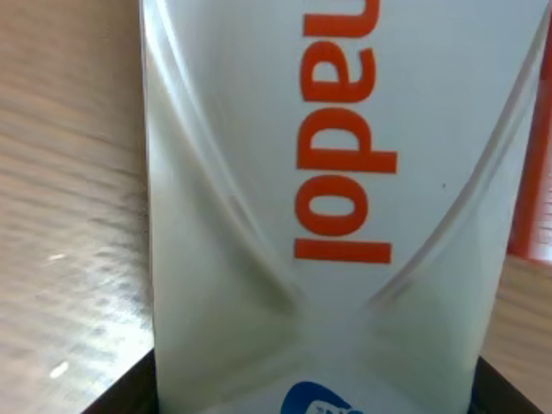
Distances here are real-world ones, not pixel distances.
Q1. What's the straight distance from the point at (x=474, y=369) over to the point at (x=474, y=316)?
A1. 0.9 centimeters

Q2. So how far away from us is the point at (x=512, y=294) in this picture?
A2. 13.0 centimeters

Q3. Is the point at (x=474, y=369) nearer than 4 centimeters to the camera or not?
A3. no

